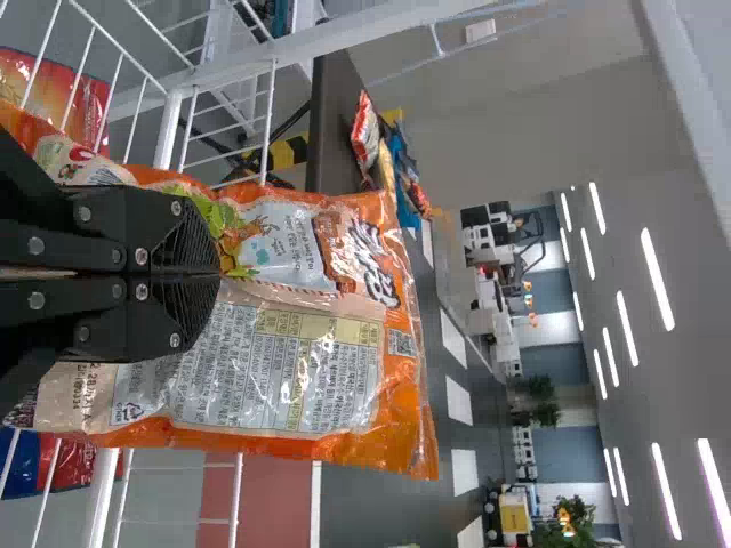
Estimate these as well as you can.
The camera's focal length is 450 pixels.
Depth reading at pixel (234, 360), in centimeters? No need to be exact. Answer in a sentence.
The estimated depth of pixel (234, 360) from the camera is 16 cm.
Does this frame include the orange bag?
yep
